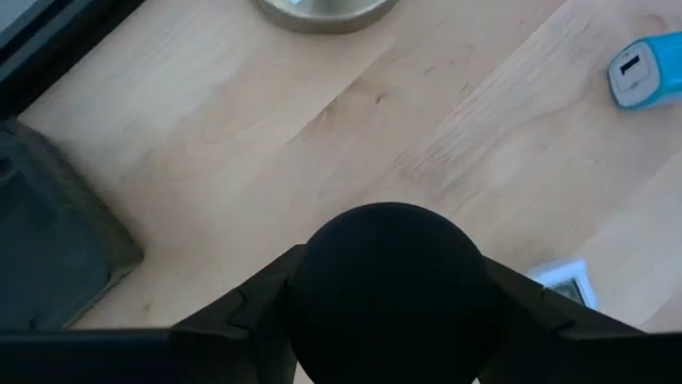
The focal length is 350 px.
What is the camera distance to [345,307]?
7.0 cm

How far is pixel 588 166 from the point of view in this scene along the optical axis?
173mm

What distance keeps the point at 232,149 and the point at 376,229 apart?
12.6cm

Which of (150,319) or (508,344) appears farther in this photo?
(150,319)

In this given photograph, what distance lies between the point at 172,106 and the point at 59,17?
0.217 feet

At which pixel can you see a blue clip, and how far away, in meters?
(645,69), 0.154 meters

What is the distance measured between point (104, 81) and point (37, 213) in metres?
0.076

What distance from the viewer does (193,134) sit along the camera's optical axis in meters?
0.178

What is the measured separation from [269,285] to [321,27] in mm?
140

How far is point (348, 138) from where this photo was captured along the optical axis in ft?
0.581

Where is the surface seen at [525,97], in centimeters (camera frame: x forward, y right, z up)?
(17.7, 9.4, 5.0)

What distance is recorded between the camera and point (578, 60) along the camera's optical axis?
0.177m

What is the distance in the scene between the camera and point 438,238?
0.235ft

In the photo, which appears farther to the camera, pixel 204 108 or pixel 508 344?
pixel 204 108

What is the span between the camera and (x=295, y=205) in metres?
0.175

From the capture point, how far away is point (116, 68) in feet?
0.595

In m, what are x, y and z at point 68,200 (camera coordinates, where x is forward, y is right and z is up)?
(0.149, -0.120, -0.002)

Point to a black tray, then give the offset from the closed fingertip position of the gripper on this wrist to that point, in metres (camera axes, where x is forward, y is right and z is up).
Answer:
[43, 244], offset (0.064, -0.163, -0.006)
